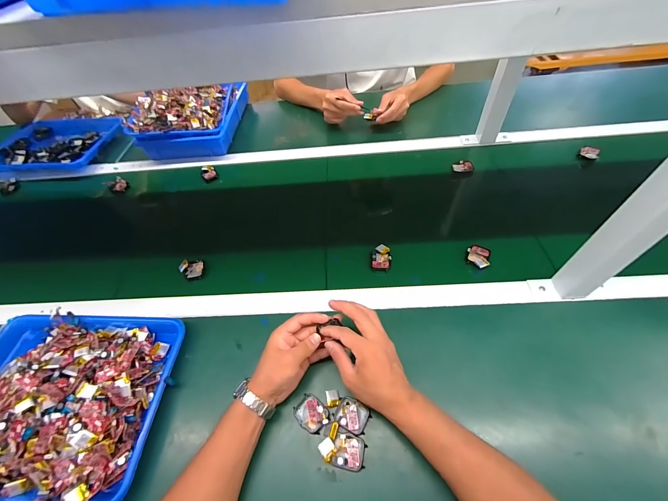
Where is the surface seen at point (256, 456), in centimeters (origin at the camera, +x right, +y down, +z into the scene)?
(-10.1, 26.8, 38.5)

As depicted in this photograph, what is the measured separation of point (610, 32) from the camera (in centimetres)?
22.3

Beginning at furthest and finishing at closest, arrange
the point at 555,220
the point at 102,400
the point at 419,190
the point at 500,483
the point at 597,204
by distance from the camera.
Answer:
the point at 419,190 > the point at 555,220 > the point at 597,204 > the point at 102,400 > the point at 500,483

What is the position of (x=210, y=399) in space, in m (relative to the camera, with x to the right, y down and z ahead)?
(-0.182, 0.219, 0.434)

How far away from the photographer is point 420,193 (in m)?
1.065

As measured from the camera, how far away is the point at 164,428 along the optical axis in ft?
1.358

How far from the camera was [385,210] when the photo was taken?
1.114 meters

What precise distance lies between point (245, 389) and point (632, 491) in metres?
0.489

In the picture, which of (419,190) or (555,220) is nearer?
(555,220)

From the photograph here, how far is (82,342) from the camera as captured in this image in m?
0.468

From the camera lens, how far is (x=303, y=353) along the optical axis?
40.6cm

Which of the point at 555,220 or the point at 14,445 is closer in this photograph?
the point at 14,445

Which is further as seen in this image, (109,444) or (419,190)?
(419,190)

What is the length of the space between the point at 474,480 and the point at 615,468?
0.653ft

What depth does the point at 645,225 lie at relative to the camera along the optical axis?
0.344 metres

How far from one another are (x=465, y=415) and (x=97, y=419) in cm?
49.4

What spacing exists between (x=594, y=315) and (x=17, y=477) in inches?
32.47

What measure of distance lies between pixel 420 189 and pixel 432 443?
0.866 metres

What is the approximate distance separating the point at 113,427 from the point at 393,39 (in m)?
0.549

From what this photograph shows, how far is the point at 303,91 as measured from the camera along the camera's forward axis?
86.8 cm

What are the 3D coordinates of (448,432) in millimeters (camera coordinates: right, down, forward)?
(132, 209, 339)

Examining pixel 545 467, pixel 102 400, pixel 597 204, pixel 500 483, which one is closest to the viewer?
pixel 500 483

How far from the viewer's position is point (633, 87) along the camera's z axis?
81.1cm
